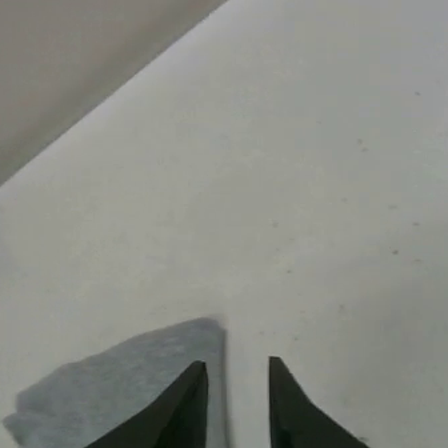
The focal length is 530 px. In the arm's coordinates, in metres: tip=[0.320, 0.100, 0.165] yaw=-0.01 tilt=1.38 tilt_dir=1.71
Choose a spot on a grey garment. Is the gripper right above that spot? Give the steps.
Grey garment: at (87, 398)
Where the gripper would land: (429, 446)
Error right in the picture ~ -0.268 m
Error up in the picture ~ 0.069 m
Picture right, in the arm's axes = (cos(yaw), sin(yaw)) = (cos(-0.01), sin(-0.01)) = (1.000, -0.010)
Picture up, in the arm's axes = (-sin(yaw), cos(yaw)) = (0.010, 1.000)
Move = error right * picture right + error up * picture up = -0.268 * (1.000, -0.010) + 0.069 * (0.010, 1.000) = (-0.267, 0.072) m
Target = tip + move = (0.320, 0.100) + (-0.267, 0.072) = (0.053, 0.172) m
Distance to move = sqrt((-0.267)**2 + 0.072**2) = 0.277 m
Lined up (within 0.02 m)? 0.277 >= 0.02, so no
